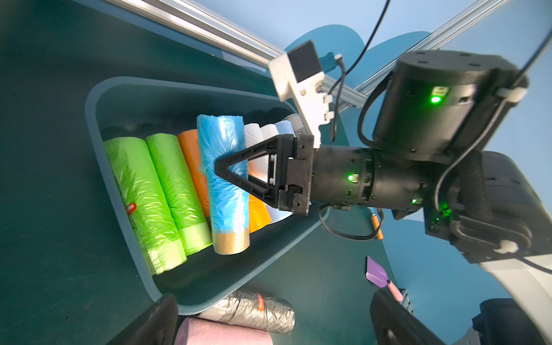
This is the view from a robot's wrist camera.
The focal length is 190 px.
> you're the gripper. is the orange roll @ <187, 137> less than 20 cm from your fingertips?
No
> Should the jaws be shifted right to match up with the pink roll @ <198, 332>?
No
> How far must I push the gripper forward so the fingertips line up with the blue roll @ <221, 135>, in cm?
12.8 cm
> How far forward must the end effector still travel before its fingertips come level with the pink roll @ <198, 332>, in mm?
62 mm
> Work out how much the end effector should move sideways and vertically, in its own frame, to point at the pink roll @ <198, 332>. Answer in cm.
Left 8.3 cm and down 14.7 cm
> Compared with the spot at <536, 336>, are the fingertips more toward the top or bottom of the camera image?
Top
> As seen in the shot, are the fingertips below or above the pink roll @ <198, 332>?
Above
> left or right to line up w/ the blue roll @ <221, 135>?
Left
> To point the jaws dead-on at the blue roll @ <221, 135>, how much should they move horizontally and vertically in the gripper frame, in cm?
Left 5.0 cm and up 4.3 cm
